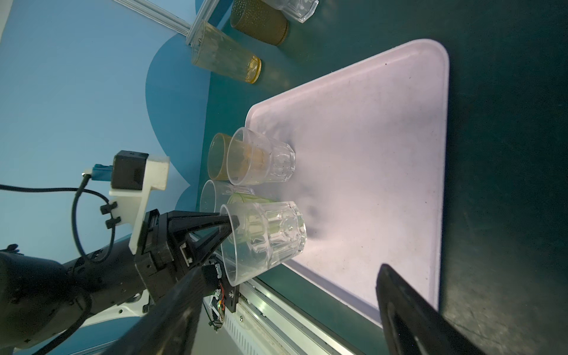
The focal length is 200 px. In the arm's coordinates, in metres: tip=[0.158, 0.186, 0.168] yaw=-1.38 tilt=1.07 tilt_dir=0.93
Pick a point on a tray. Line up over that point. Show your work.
Tray: pixel (361, 121)
Going straight down, the gripper lands at: (410, 244)
Offset right in the image ≈ -0.036 m
Offset up in the image ≈ 0.133 m
Image right, in the arm's axes = (cos(yaw), sin(yaw)) = (cos(-1.38), sin(-1.38)) = (0.190, -0.982)
Image up, in the arm's axes = (-sin(yaw), cos(yaw)) = (0.982, 0.190)
Move = offset right × image right + offset up × image up = -0.036 × (0.190, -0.982) + 0.133 × (0.982, 0.190) = (0.124, 0.061) m
Target = tip + move = (0.158, 0.186) + (0.124, 0.061) = (0.282, 0.247) m
Distance to move = √(0.124² + 0.061²) = 0.138 m
Already lined up (within 0.02 m)? 0.138 ≥ 0.02, so no
